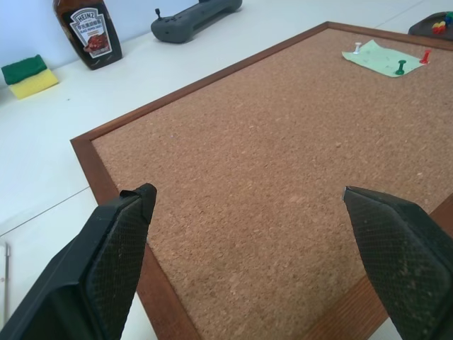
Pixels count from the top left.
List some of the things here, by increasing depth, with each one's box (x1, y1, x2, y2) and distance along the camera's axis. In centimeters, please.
- cork board: [93, 29, 453, 339]; 17.0 cm
- white plastic object: [0, 242, 9, 329]; 21.5 cm
- green paper note: [342, 40, 424, 77]; 29.6 cm
- yellow green sponge: [1, 55, 58, 99]; 47.1 cm
- barbecue sauce bottle: [53, 0, 122, 69]; 48.8 cm
- black game controller: [151, 0, 242, 43]; 52.3 cm

